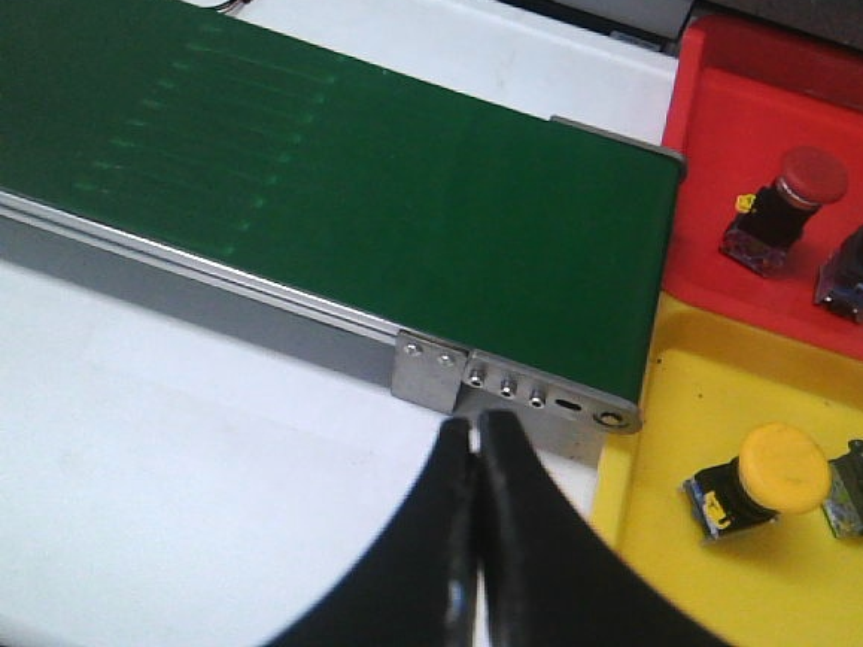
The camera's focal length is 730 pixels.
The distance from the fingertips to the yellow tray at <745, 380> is 0.325 metres.
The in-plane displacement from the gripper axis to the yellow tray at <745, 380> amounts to 0.145 metres right and 0.127 metres down.
